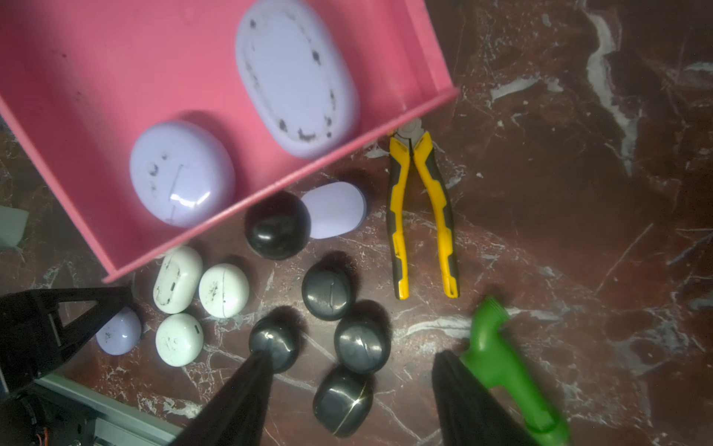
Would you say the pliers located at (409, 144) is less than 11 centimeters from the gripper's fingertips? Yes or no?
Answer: No.
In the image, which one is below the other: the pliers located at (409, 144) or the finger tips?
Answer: The finger tips.
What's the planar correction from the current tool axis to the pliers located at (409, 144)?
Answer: 4.6 centimeters to the right, 4.8 centimeters up.
